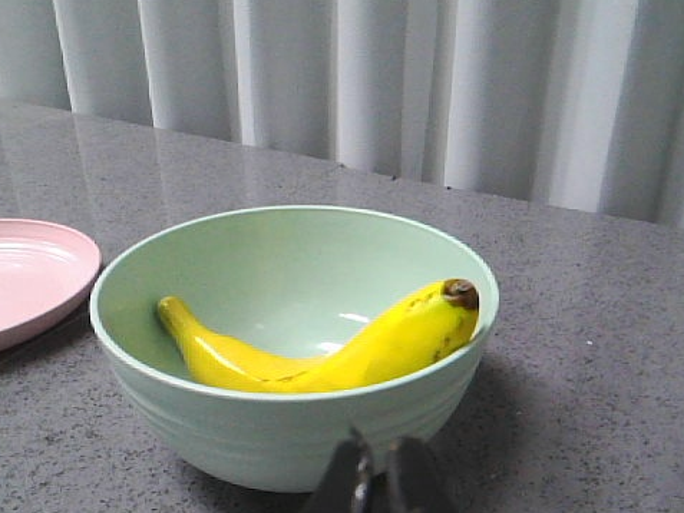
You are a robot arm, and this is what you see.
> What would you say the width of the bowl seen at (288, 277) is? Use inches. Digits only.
6.2
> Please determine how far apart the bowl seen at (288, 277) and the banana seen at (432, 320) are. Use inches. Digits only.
6.3
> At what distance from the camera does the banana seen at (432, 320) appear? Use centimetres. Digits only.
29.5
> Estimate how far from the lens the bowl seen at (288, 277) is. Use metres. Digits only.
0.433
